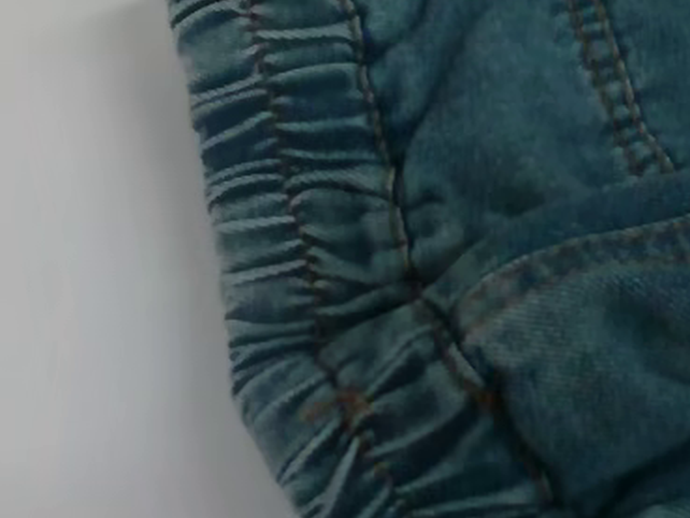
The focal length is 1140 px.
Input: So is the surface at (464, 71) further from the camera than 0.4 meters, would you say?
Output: no
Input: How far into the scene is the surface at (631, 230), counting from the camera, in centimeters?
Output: Somewhere near 24.2 centimeters.
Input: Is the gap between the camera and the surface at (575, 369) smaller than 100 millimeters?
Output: no
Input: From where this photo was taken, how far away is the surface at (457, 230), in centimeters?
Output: The camera is 25.5 centimeters from the surface at (457, 230).
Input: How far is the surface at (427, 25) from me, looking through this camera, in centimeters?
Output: Maybe 27.3 centimeters.
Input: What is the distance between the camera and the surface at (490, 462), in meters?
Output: 0.232 meters, roughly.
